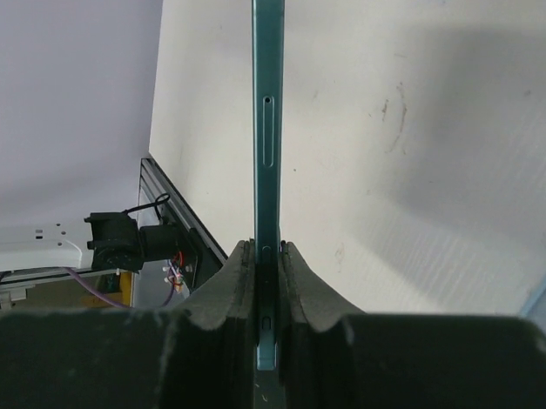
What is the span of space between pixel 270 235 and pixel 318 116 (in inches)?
8.41

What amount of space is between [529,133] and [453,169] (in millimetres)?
40

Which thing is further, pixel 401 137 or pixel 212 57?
pixel 212 57

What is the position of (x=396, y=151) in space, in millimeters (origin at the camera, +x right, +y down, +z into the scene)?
(83, -35, 227)

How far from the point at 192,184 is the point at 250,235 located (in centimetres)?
19.7

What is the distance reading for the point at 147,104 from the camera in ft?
2.466

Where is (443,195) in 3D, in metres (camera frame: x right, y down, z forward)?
(0.101, -0.005, 0.199)

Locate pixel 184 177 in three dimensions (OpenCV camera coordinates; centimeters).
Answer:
(-15.2, -4.7, 57.8)

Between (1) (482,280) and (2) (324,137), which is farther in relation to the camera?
(2) (324,137)

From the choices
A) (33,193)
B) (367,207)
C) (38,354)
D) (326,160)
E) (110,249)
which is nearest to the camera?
(38,354)

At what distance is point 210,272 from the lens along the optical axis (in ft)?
1.640

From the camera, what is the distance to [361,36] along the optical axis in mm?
249

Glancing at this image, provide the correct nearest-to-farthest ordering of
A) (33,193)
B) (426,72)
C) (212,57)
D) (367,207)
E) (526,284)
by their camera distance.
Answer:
(526,284), (426,72), (367,207), (212,57), (33,193)

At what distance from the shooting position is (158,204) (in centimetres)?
63.9

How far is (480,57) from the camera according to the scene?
0.180 meters

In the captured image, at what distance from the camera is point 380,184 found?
239 mm

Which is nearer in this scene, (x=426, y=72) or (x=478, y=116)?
(x=478, y=116)

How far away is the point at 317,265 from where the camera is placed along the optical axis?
29.8 centimetres

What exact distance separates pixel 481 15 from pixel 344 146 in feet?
0.385

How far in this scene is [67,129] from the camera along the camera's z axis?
69.7cm

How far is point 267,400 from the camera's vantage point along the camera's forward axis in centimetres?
37.7

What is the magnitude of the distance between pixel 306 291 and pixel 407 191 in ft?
0.515

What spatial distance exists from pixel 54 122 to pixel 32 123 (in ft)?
0.120
